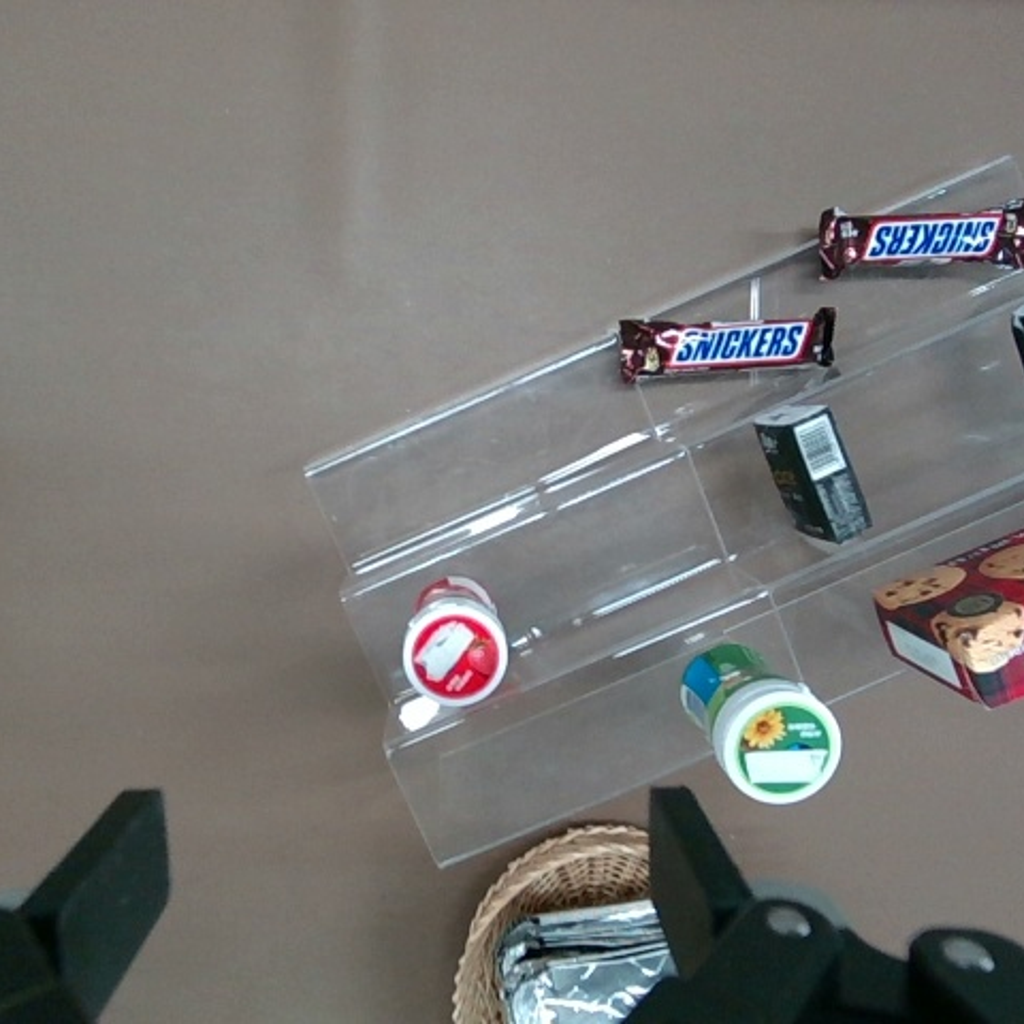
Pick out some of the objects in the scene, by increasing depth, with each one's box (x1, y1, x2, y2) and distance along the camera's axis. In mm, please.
1. white jar green label: [681, 644, 841, 804]; 342 mm
2. white jar red label: [403, 578, 508, 706]; 398 mm
3. small black box: [753, 405, 873, 544]; 456 mm
4. snickers candy bar: [619, 307, 836, 384]; 538 mm
5. silver foil packet: [495, 900, 674, 1024]; 540 mm
6. wicker basket: [452, 826, 649, 1024]; 613 mm

